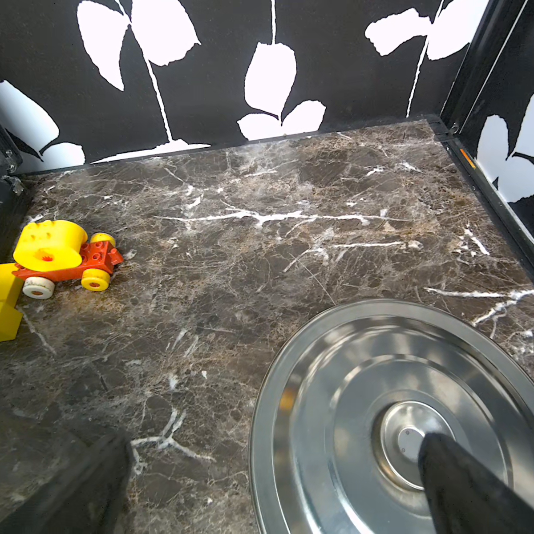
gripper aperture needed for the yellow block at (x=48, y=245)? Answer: 0.062 meters
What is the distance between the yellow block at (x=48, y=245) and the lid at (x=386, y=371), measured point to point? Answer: 0.348 meters
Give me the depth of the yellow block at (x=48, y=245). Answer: 0.302 meters
